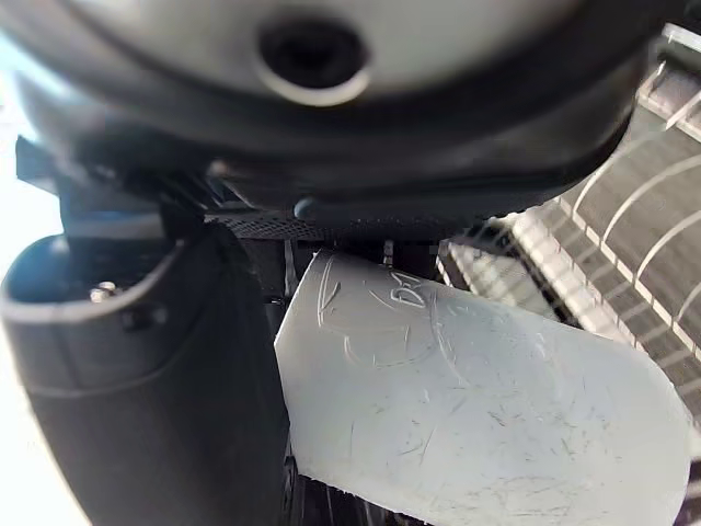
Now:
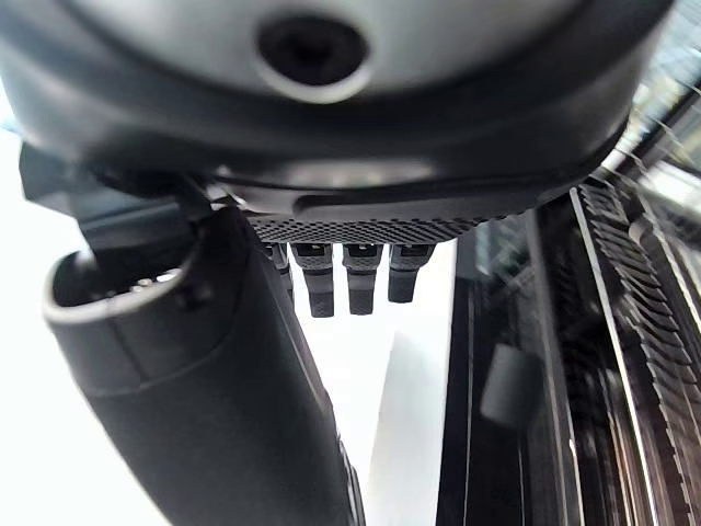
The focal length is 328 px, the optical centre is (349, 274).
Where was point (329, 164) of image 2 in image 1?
moved
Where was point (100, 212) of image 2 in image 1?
moved
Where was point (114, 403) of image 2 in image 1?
on the gripper
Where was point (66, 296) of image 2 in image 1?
on the gripper
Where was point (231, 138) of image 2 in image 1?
on the gripper
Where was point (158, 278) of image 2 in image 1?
moved
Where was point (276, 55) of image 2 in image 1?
on the gripper
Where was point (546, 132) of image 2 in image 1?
on the gripper
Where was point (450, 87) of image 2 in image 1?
on the gripper
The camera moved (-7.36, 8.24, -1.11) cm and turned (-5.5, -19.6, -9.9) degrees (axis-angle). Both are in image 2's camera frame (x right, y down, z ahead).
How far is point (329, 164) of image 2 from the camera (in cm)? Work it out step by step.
Same point in image 1: it moved, so can't triangulate
Estimated depth ≈ 5.4 cm
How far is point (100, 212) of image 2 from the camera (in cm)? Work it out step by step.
Same point in image 1: it moved, so can't triangulate
Estimated depth ≈ 5.0 cm
